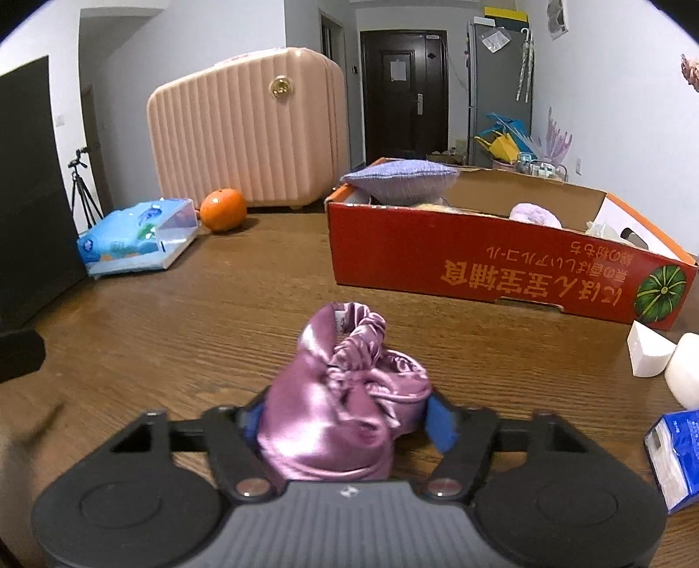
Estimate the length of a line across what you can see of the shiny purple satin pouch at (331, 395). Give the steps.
Actual span ≈ 5.1 cm
Edges: (284, 368), (400, 436)
Span in pixels = √((400 - 284)² + (436 - 368)²) = 134 px
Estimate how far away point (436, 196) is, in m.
0.266
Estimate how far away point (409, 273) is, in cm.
24.6
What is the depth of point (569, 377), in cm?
17.2
